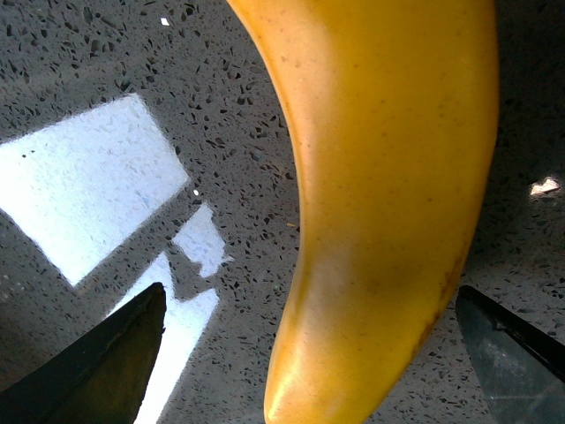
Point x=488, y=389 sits 0.087 m from the camera.
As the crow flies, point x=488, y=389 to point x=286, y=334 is 0.053 m.
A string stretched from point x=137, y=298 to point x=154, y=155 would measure 0.048 m.
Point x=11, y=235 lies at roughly 0.152 m from the camera.
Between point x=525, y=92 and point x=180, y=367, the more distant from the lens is point x=180, y=367.
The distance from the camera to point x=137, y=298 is 0.089 m.
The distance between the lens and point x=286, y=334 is 0.097 m.
